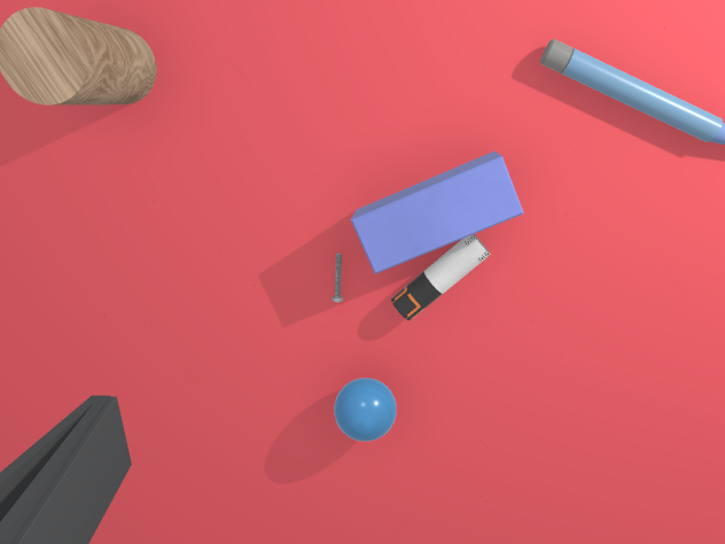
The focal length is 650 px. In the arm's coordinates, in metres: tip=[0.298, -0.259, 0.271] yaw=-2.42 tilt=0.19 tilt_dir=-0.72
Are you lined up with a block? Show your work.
Block: pixel (437, 212)
Spot straight below the gripper: (429, 194)
Gap right in the image ≈ 0.005 m
Gap up in the image ≈ -0.010 m
Image right, in the arm's axes = (cos(yaw), sin(yaw)) = (cos(-2.42), sin(-2.42)) = (-0.751, -0.661)
Image up, in the arm's axes = (-sin(yaw), cos(yaw)) = (0.661, -0.751)
Move = gap right · image right + gap up · image up = 0.005 · (-0.751, -0.661) + (-0.010) · (0.661, -0.751) = (-0.010, 0.004) m
New position = tip + move = (0.298, -0.259) + (-0.010, 0.004) = (0.288, -0.255) m
Length of the move = √((-0.010)² + 0.004²) = 0.011 m
Lined up (within 0.02 m)? 0.011 < 0.02, so yes
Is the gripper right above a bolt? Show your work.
Bolt: pixel (337, 279)
Spot straight below the gripper: (429, 194)
Gap right in the image ≈ -0.055 m
Gap up in the image ≈ -0.058 m
Image right, in the arm's axes = (cos(yaw), sin(yaw)) = (cos(-2.42), sin(-2.42)) = (-0.751, -0.661)
Image up, in the arm's axes = (-sin(yaw), cos(yaw)) = (0.661, -0.751)
Move = gap right · image right + gap up · image up = -0.055 · (-0.751, -0.661) + (-0.058) · (0.661, -0.751) = (0.003, 0.080) m
New position = tip + move = (0.298, -0.259) + (0.003, 0.080) = (0.301, -0.179) m
Length of the move = √(0.003² + 0.080²) = 0.080 m
Lined up (within 0.02 m)? 0.080 ≥ 0.02, so no
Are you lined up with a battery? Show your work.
Battery: pixel (439, 277)
Spot straight below the gripper: (429, 194)
Gap right in the image ≈ 0.008 m
Gap up in the image ≈ -0.052 m
Image right, in the arm's axes = (cos(yaw), sin(yaw)) = (cos(-2.42), sin(-2.42)) = (-0.751, -0.661)
Image up, in the arm's axes = (-sin(yaw), cos(yaw)) = (0.661, -0.751)
Move = gap right · image right + gap up · image up = 0.008 · (-0.751, -0.661) + (-0.052) · (0.661, -0.751) = (-0.040, 0.034) m
New position = tip + move = (0.298, -0.259) + (-0.040, 0.034) = (0.258, -0.225) m
Length of the move = √((-0.040)² + 0.034²) = 0.052 m
Lined up (within 0.02 m)? 0.052 ≥ 0.02, so no
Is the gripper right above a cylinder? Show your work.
Cylinder: pixel (72, 60)
Spot straight below the gripper: (429, 194)
Gap right in the image ≈ -0.169 m
Gap up in the image ≈ 0.067 m
Image right, in the arm's axes = (cos(yaw), sin(yaw)) = (cos(-2.42), sin(-2.42)) = (-0.751, -0.661)
Image up, in the arm's axes = (-sin(yaw), cos(yaw)) = (0.661, -0.751)
Move = gap right · image right + gap up · image up = -0.169 · (-0.751, -0.661) + 0.067 · (0.661, -0.751) = (0.171, 0.061) m
New position = tip + move = (0.298, -0.259) + (0.171, 0.061) = (0.469, -0.198) m
Length of the move = √(0.171² + 0.061²) = 0.182 m
Lined up (within 0.02 m)? 0.182 ≥ 0.02, so no
